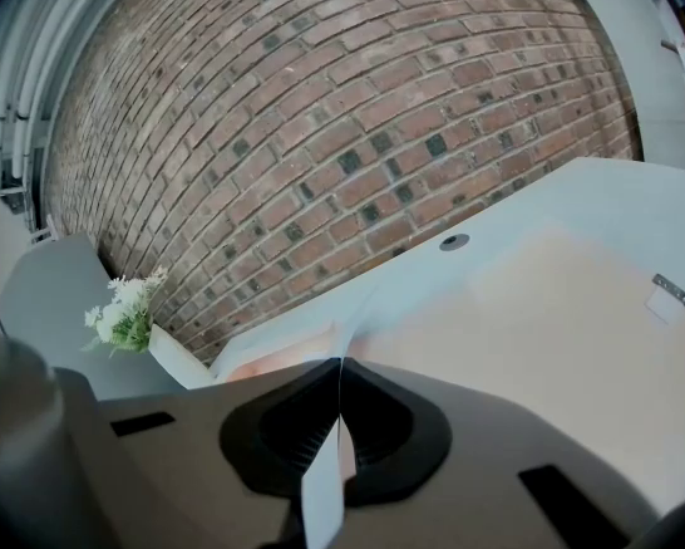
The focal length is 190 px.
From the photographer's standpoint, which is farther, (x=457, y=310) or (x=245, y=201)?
(x=245, y=201)

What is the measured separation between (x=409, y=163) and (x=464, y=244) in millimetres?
204

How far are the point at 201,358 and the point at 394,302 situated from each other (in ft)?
2.973

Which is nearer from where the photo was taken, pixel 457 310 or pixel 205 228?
pixel 457 310

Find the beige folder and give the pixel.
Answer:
[568,318]

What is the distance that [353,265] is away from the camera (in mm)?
467

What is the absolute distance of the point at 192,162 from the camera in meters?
0.370

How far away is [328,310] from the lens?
40.2cm

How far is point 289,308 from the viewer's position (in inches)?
21.12

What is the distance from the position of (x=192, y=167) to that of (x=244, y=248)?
26.1 centimetres

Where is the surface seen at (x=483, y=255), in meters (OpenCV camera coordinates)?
(0.222, -0.028, 0.257)

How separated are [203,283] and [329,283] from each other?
41.0 centimetres

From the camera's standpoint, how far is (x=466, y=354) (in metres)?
0.157

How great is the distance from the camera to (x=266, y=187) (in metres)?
0.397

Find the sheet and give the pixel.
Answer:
(320, 499)

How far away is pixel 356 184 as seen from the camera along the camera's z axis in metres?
0.383

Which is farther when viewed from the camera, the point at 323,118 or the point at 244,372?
the point at 323,118

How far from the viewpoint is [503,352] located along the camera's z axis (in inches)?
5.21

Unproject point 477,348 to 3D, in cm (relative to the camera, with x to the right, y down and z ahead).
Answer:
(12.9, 7.2, 15.3)
